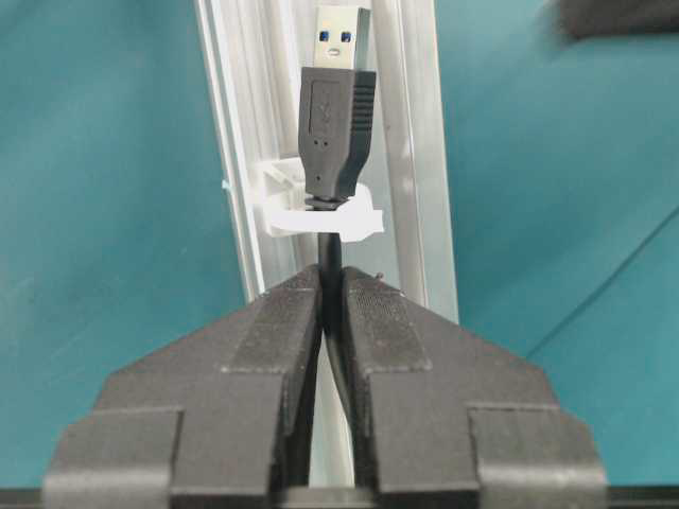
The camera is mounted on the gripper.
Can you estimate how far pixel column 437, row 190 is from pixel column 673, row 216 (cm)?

12.2 cm

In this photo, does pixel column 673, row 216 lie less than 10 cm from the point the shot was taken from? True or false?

false

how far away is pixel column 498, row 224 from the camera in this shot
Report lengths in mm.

244 mm

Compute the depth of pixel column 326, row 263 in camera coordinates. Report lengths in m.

0.136 m

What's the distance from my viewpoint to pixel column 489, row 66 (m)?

0.228 m

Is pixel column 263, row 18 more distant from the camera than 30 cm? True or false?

false

